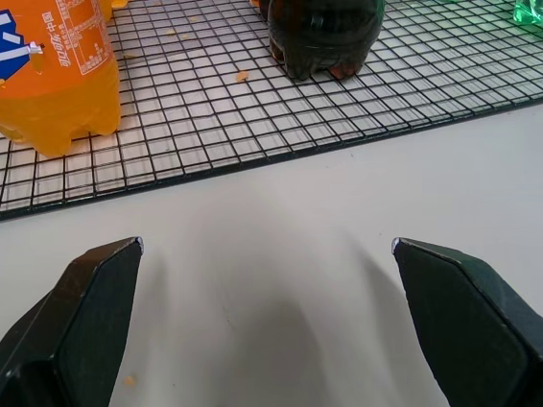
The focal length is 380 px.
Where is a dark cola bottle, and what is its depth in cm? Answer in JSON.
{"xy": [319, 39], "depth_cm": 19.4}
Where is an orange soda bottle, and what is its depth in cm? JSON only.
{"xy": [35, 68], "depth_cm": 14.6}
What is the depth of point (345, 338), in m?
0.125
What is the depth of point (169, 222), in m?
0.158
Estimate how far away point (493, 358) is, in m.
0.065
